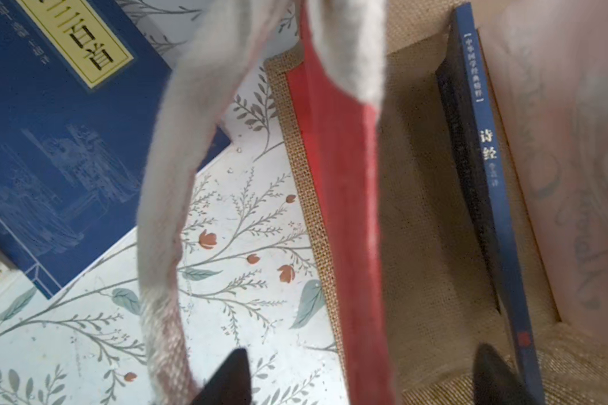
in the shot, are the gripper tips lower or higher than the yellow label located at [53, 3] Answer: The gripper tips are lower in the shot.
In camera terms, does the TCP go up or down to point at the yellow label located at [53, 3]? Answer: Head up to aim at the yellow label located at [53, 3].
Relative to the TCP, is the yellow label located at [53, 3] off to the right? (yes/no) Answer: no
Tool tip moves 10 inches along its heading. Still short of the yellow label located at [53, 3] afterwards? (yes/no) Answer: no
